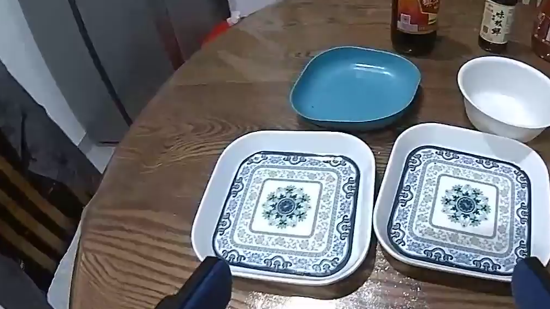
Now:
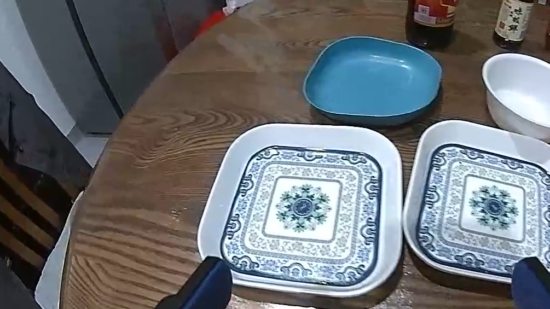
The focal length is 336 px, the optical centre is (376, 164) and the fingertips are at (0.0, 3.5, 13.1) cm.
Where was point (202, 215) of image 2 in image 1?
[196, 215]
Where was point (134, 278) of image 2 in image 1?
[138, 271]
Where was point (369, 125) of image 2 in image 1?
[350, 130]
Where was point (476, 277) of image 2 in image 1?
[444, 271]
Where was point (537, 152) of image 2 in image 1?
[512, 151]
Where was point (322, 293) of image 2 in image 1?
[299, 282]
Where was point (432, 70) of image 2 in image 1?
[412, 76]
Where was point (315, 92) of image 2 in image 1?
[301, 100]
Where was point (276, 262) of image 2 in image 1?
[260, 255]
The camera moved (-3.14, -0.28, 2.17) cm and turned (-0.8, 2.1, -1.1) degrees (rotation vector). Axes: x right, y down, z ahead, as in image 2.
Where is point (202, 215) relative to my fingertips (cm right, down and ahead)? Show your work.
In image 1: (196, 215)
Lens distortion: too large to triangulate
Depth by eye ≈ 25.0 cm
Right of the camera ≈ -14.5 cm
Down from the camera ≈ 4.3 cm
From the fingertips = (right, down, depth) − fingertips = (-14.5, 4.3, 25.0) − (0.0, 3.5, 13.1) = (-14.5, 0.8, 11.9) cm
Would the fingertips close on that exact spot? no
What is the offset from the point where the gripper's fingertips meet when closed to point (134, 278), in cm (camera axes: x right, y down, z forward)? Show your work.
In image 1: (138, 271)
Lens distortion: too large to triangulate
Depth by eye ≈ 20.8 cm
Right of the camera ≈ -19.5 cm
Down from the camera ≈ 9.2 cm
From the fingertips = (right, down, depth) − fingertips = (-19.5, 9.2, 20.8) − (0.0, 3.5, 13.1) = (-19.5, 5.7, 7.7) cm
Would the fingertips close on that exact spot? no
